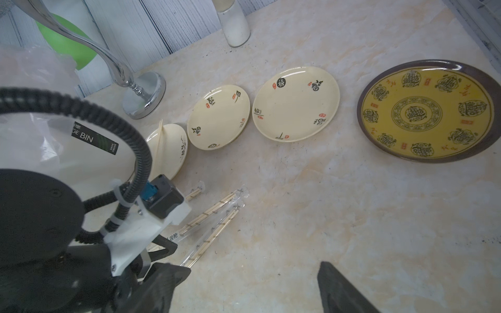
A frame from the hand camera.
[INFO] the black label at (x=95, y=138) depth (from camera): 34.7 centimeters
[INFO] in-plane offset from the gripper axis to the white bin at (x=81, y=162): Left by 31.6 centimeters / down by 5.3 centimeters
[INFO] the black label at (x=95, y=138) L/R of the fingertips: Left
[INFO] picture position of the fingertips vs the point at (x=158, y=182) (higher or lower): Lower
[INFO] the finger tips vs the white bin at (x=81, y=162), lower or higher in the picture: Lower
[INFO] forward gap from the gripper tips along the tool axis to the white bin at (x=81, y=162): 23.5 centimeters
